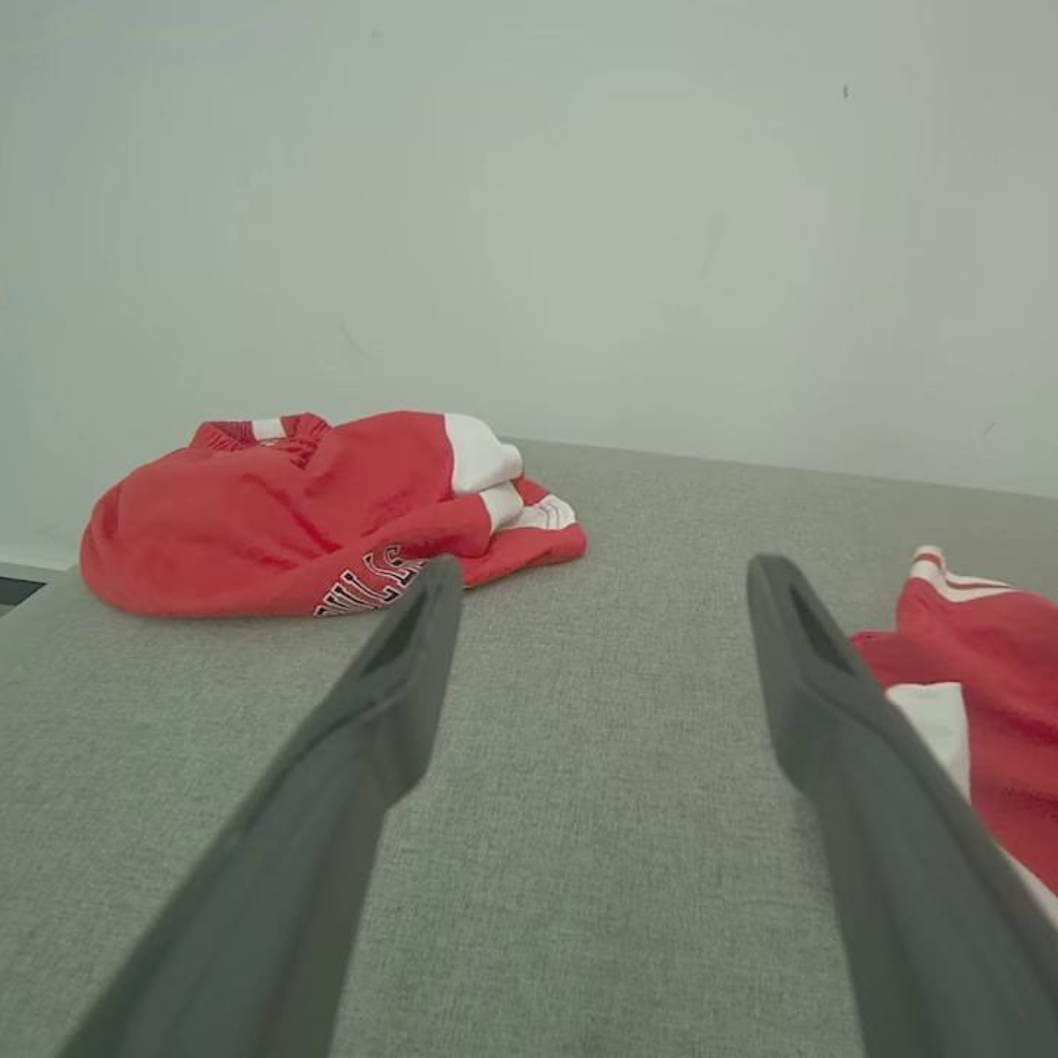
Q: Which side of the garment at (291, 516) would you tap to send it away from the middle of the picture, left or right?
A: right
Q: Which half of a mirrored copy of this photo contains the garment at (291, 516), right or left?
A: right
